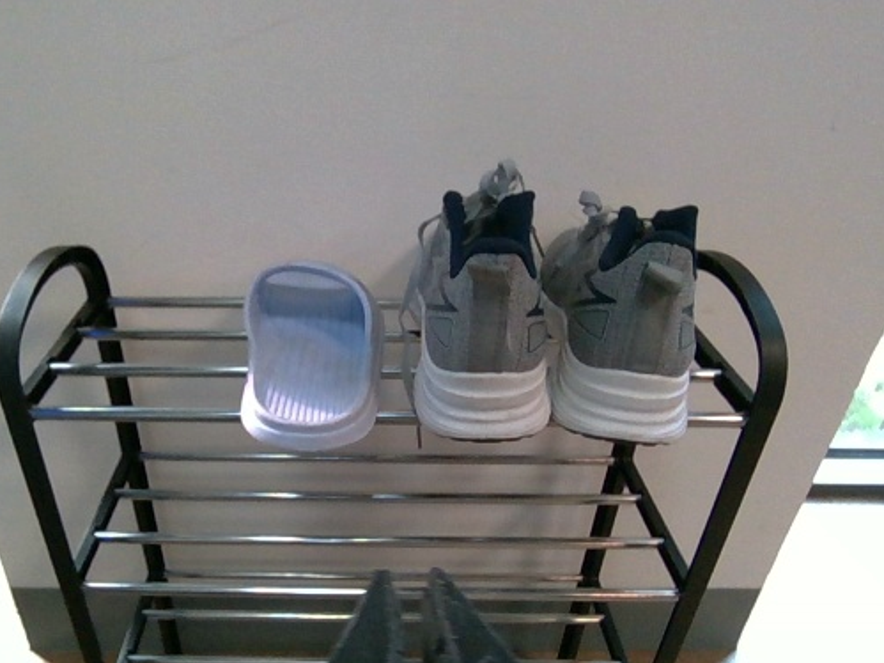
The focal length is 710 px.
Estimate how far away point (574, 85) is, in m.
0.517
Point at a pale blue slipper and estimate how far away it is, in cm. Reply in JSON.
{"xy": [312, 353], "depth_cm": 47.9}
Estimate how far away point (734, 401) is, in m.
0.452
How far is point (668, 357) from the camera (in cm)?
36.7
